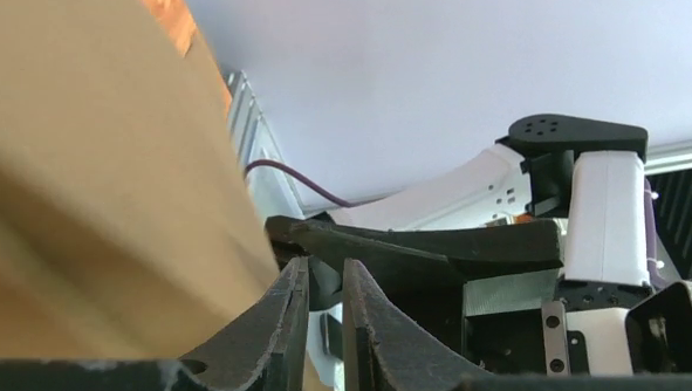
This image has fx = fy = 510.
Depth estimate for the point at 600,358, please.
Options: 9 in | 4 in | 3 in | 6 in
9 in
Is the point at 297,301 nearer than 2 in to the camera or not?
Options: Yes | No
No
What's the range from the camera to the point at 412,71?
Options: 15 in | 28 in
28 in
How much greater is the camera distance to the point at 367,42 than to the point at 511,292?
Options: 9 in | 17 in
17 in
How far is the point at 543,331 from where the picture was taken?
Options: 6 in | 3 in | 2 in | 9 in
9 in
Can you tell if the point at 447,292 is more than 4 in away from the camera?
Options: Yes | No
Yes
Let me check the distance from the point at 511,292 to the point at 412,71.
Options: 11 in | 38 in | 71 in | 21 in
21 in
